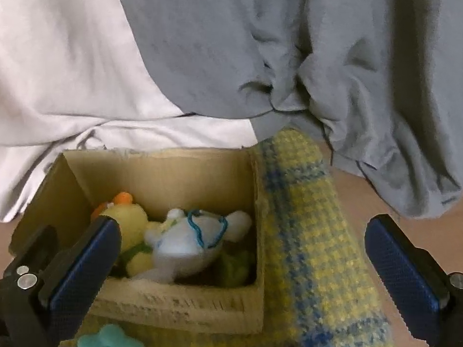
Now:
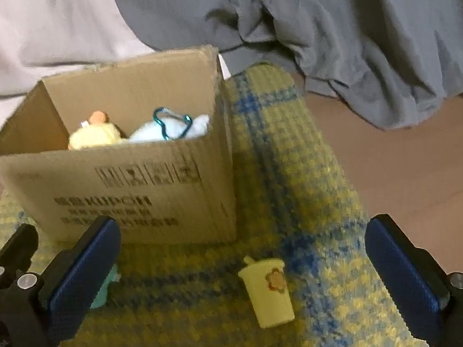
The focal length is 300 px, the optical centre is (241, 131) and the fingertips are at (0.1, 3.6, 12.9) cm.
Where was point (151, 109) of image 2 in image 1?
[182, 197]
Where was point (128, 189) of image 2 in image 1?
[169, 307]
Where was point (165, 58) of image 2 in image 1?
[203, 155]
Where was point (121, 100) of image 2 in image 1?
[149, 184]
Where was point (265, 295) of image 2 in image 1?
out of view
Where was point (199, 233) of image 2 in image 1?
[228, 328]
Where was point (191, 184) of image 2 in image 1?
[234, 311]
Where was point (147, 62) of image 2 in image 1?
[183, 156]
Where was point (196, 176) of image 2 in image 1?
[241, 307]
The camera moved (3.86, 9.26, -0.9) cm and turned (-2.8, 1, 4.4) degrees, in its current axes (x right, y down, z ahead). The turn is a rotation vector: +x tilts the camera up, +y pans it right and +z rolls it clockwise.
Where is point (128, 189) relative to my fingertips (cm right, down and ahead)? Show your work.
In image 1: (169, 307)
Lens distortion: too large to triangulate
Estimated depth ≈ 22.7 cm
Right of the camera ≈ -9.2 cm
Down from the camera ≈ 4.7 cm
From the fingertips = (right, down, depth) - fingertips = (-9.2, 4.7, 22.7) - (0.1, 3.6, 12.9) = (-9.3, 1.1, 9.8) cm
Between the fingers? no
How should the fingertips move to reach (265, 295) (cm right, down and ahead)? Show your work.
In image 1: out of view, so can't triangulate
Estimated depth ≈ 21.8 cm
Right of the camera ≈ 1.9 cm
Down from the camera ≈ 13.4 cm
From the fingertips = (right, down, depth) - fingertips = (1.9, 13.4, 21.8) - (0.1, 3.6, 12.9) = (1.8, 9.8, 8.9) cm
Between the fingers? no
